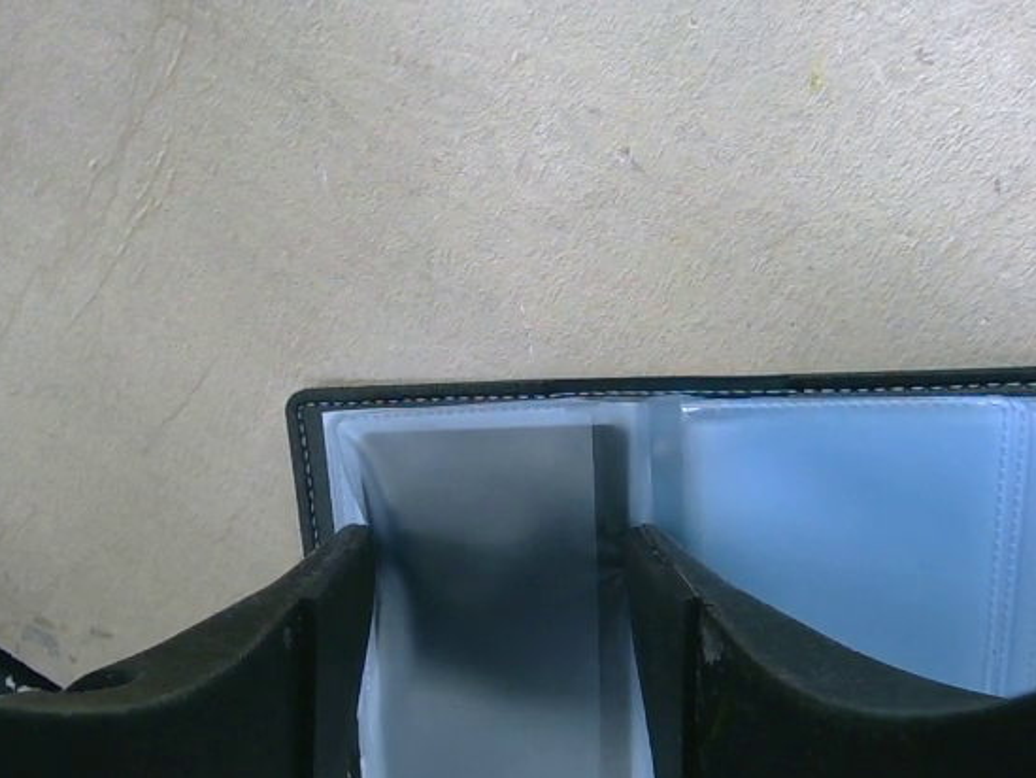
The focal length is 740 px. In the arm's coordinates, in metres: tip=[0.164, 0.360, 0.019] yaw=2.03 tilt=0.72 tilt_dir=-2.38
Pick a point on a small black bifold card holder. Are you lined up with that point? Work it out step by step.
Small black bifold card holder: pixel (772, 622)
Going straight down, the gripper lands at: (502, 541)
Gap right in the picture ≈ 0.048 m
Gap up in the picture ≈ 0.007 m, after correcting for the viewing angle (in raw pixels, the point is below the landing spot)
Picture right, in the arm's axes = (cos(yaw), sin(yaw)) = (cos(2.03), sin(2.03)) = (-0.443, 0.896)
Picture up, in the arm's axes = (-sin(yaw), cos(yaw)) = (-0.896, -0.443)
Move = gap right · picture right + gap up · picture up = 0.048 · (-0.443, 0.896) + 0.007 · (-0.896, -0.443) = (-0.028, 0.040) m
Goal = tip + move = (0.164, 0.360) + (-0.028, 0.040) = (0.136, 0.400) m
Distance to move = √((-0.028)² + 0.040²) = 0.049 m
Lined up (within 0.02 m)? 0.049 ≥ 0.02, so no
